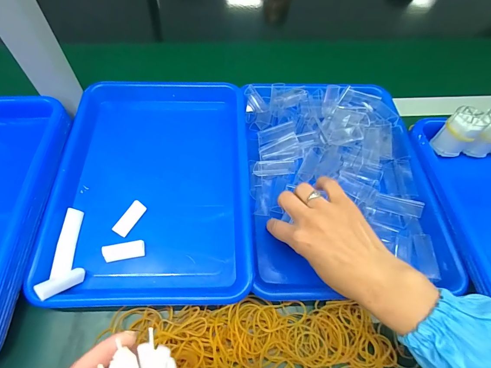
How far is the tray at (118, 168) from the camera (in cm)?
39.8
